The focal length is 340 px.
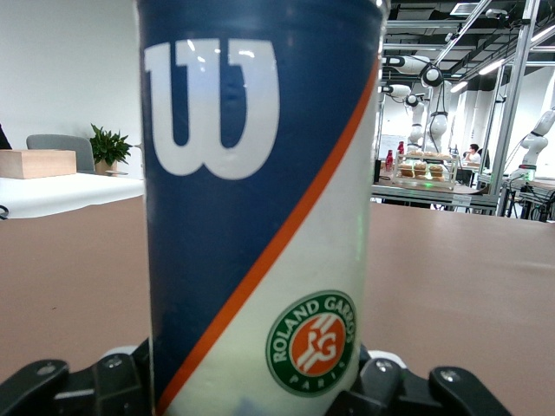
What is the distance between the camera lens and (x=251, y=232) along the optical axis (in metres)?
0.074

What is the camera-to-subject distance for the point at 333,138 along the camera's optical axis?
0.246 feet

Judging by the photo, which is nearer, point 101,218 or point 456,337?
point 456,337

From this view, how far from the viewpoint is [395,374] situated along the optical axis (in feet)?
0.362

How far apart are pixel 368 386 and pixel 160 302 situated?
0.211 feet

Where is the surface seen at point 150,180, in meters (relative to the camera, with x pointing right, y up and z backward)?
(-0.032, 0.008, -0.084)

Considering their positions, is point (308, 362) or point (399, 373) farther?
point (399, 373)

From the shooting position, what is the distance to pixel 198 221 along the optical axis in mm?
76

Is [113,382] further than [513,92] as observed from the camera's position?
No

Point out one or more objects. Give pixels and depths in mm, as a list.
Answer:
- can [260, 208]: 73 mm

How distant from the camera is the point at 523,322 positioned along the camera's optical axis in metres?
0.361

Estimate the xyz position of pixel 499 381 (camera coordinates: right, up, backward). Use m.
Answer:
(0.173, -0.134, -0.262)

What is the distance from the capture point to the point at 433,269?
50.9 centimetres

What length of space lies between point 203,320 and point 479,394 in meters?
0.083

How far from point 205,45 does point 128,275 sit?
15.72 inches

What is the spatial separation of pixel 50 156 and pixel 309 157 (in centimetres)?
146.4

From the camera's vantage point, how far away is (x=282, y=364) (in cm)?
8.1

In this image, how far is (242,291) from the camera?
0.252 feet
